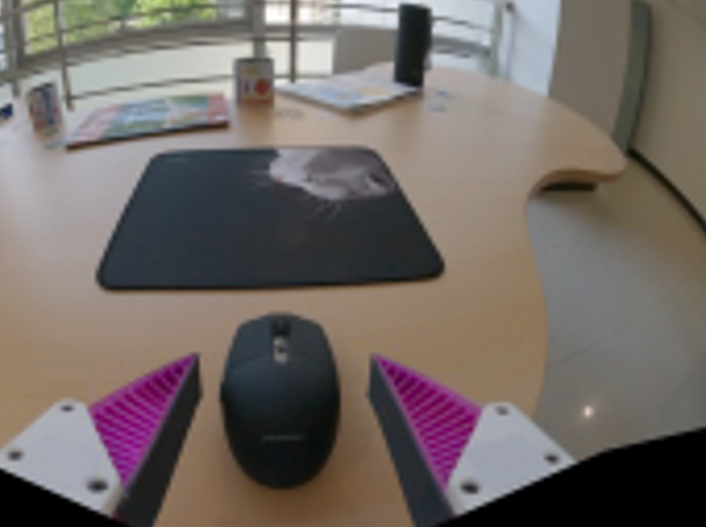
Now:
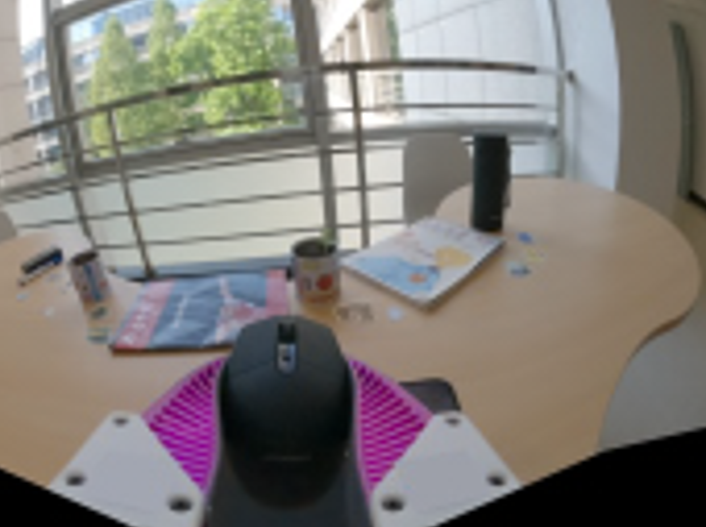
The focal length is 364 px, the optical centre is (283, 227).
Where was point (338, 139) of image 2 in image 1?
[273, 28]
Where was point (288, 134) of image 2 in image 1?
[225, 23]
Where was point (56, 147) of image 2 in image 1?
out of view
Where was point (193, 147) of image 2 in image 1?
[129, 35]
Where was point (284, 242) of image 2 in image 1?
hidden
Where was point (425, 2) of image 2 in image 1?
out of view
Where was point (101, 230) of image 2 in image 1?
hidden
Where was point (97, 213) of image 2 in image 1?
hidden
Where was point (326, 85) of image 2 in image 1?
out of view
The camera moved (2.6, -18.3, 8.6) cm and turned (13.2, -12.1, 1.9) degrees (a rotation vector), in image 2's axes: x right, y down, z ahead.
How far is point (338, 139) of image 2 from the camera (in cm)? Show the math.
In image 1: (273, 28)
Lens distortion: too large to triangulate
Depth: about 186.0 cm
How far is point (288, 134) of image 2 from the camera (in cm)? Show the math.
In image 1: (225, 23)
Lens distortion: too large to triangulate
Depth: about 189.7 cm
